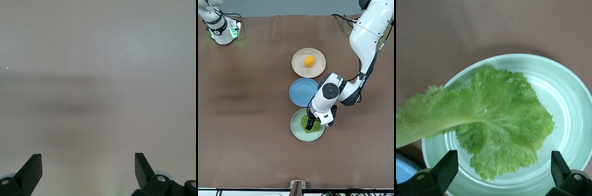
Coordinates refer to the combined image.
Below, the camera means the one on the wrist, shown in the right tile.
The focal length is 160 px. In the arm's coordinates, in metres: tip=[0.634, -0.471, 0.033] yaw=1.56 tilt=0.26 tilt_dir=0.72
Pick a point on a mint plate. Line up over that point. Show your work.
Mint plate: at (575, 118)
Where the gripper would land: (504, 159)
Offset right in the image ~ 0.094 m
Offset up in the image ~ 0.025 m
Image right, in the arm's axes = (cos(yaw), sin(yaw)) = (cos(1.56), sin(1.56)) = (0.011, 1.000)
Image up, in the arm's axes = (-sin(yaw), cos(yaw)) = (-1.000, 0.011)
Move = offset right * image right + offset up * image up = 0.094 * (0.011, 1.000) + 0.025 * (-1.000, 0.011) = (-0.024, 0.094) m
Target = tip + move = (0.634, -0.471) + (-0.024, 0.094) = (0.610, -0.377) m
Distance to move = sqrt((-0.024)**2 + 0.094**2) = 0.097 m
Lined up before moving (within 0.02 m)? 0.097 >= 0.02, so no
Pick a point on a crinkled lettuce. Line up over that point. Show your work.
Crinkled lettuce: at (501, 122)
Where the gripper would land: (504, 159)
Offset right in the image ~ -0.001 m
Offset up in the image ~ 0.042 m
Image right, in the arm's axes = (cos(yaw), sin(yaw)) = (cos(1.56), sin(1.56)) = (0.011, 1.000)
Image up, in the arm's axes = (-sin(yaw), cos(yaw)) = (-1.000, 0.011)
Move = offset right * image right + offset up * image up = -0.001 * (0.011, 1.000) + 0.042 * (-1.000, 0.011) = (-0.042, -0.001) m
Target = tip + move = (0.634, -0.471) + (-0.042, -0.001) = (0.592, -0.472) m
Distance to move = sqrt((-0.042)**2 + (-0.001)**2) = 0.042 m
Lined up before moving (within 0.02 m)? 0.042 >= 0.02, so no
